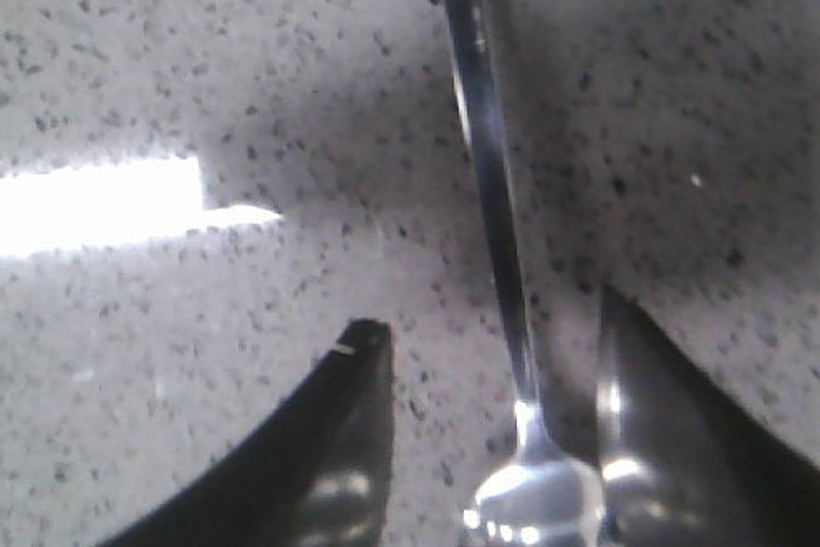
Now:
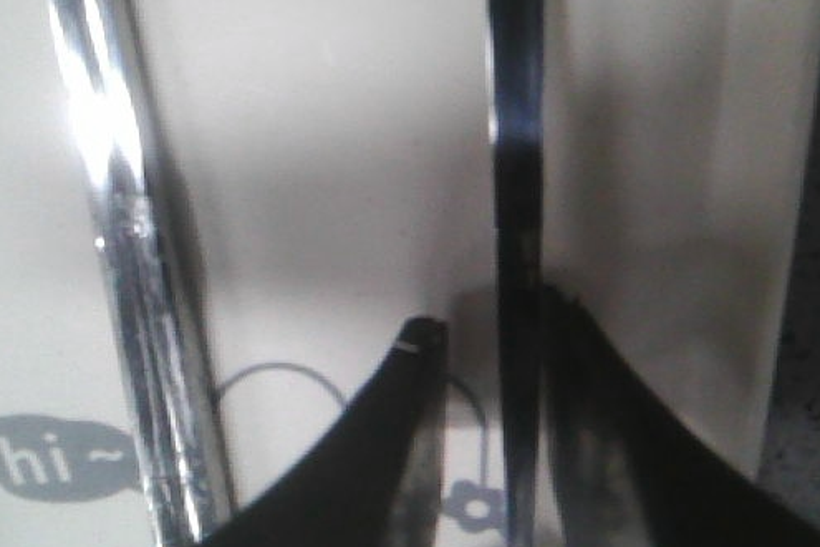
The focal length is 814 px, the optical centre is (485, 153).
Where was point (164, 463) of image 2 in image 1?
out of view
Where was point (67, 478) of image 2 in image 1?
out of view
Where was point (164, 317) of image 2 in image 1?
out of view
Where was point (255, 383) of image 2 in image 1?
out of view
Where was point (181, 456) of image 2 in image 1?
out of view
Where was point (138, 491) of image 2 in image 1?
out of view
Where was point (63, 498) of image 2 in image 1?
out of view
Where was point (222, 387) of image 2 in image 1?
out of view
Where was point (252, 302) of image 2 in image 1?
out of view
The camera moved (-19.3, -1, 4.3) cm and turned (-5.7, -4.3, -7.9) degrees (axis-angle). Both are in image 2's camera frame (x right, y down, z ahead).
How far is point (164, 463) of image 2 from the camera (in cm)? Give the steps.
In image 1: out of view, so can't triangulate
Depth ≈ 13.7 cm
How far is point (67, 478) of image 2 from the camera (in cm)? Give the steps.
In image 1: out of view, so can't triangulate
Depth ≈ 14.0 cm
